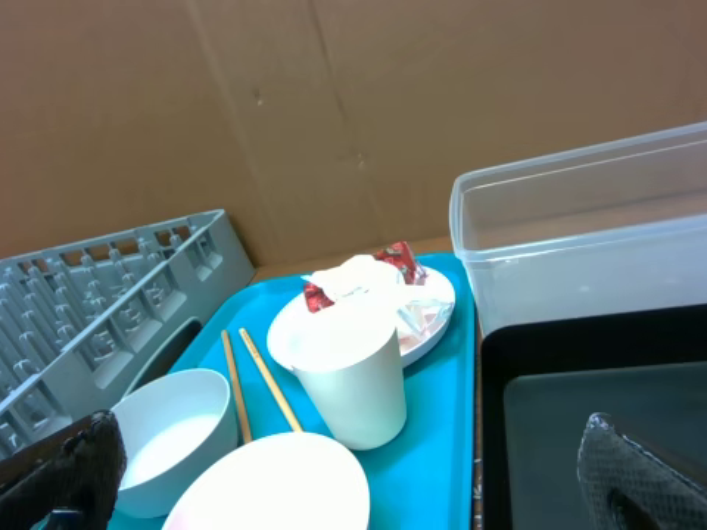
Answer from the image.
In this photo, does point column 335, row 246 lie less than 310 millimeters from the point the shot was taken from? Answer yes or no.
no
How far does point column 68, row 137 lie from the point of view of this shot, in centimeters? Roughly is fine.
~68 centimeters
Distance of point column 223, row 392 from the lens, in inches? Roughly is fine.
~15 inches
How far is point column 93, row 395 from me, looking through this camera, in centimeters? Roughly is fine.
~40 centimeters
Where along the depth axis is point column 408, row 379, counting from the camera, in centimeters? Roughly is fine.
~39 centimeters
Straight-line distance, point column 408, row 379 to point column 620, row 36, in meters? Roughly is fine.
~0.40 meters
